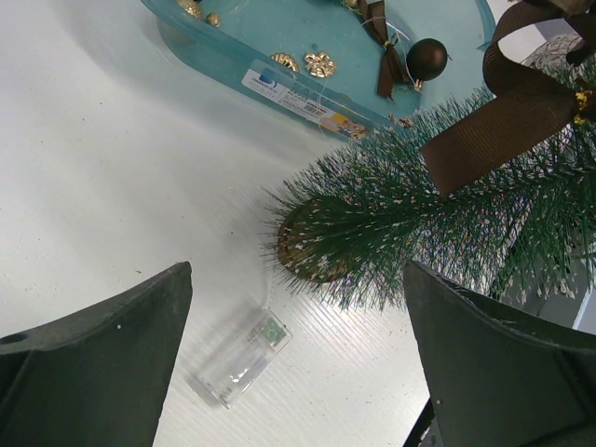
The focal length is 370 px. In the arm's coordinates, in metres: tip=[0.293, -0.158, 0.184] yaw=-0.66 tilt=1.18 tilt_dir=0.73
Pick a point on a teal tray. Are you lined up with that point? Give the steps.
Teal tray: pixel (340, 102)
Spot straight below the gripper: (220, 297)
Offset right in the image ~ 0.076 m
Offset up in the image ~ 0.154 m
Image right, in the arm's axes = (cos(yaw), sin(yaw)) = (cos(-0.66), sin(-0.66)) = (0.790, -0.613)
Image up, in the arm's axes = (-sin(yaw), cos(yaw)) = (0.613, 0.790)
Move = offset right * image right + offset up * image up = 0.076 * (0.790, -0.613) + 0.154 * (0.613, 0.790) = (0.154, 0.075) m
New position = tip + move = (0.293, -0.158) + (0.154, 0.075) = (0.447, -0.083) m
Length of the move = sqrt(0.154**2 + 0.075**2) = 0.171 m
Lined up (within 0.02 m)? 0.171 >= 0.02, so no
